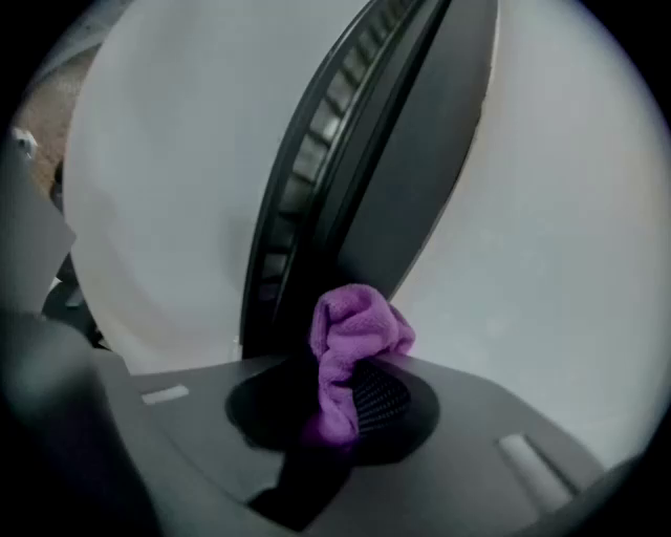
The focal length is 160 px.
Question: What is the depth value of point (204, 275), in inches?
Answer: About 5.9 in

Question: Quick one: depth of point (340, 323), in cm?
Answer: About 8.5 cm

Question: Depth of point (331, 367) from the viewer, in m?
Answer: About 0.078 m

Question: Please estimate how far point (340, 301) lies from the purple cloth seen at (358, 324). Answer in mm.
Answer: About 16 mm

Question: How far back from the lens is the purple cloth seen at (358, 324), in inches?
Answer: About 3.3 in

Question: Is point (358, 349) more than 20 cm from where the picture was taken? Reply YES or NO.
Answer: NO

